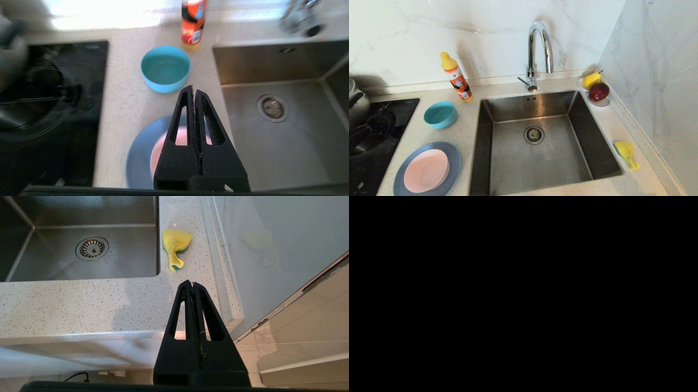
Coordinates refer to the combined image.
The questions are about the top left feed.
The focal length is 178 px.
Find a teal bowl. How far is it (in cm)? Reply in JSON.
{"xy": [165, 68], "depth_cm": 44.6}
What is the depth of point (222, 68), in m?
0.60
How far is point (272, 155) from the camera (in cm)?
57.0
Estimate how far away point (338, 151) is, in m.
0.57
